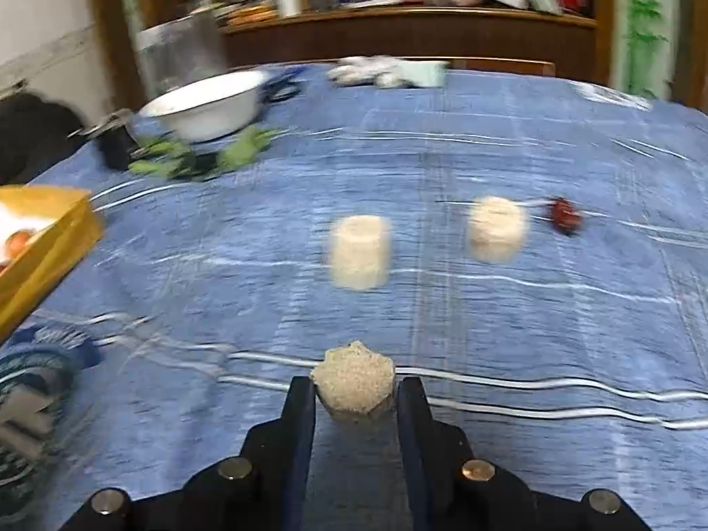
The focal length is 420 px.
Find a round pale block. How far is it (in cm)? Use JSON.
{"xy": [359, 249], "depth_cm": 21.3}
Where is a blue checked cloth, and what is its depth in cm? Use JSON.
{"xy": [683, 357], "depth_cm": 16.2}
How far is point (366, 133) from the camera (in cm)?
39.6
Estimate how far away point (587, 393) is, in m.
0.161
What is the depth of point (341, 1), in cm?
88.8
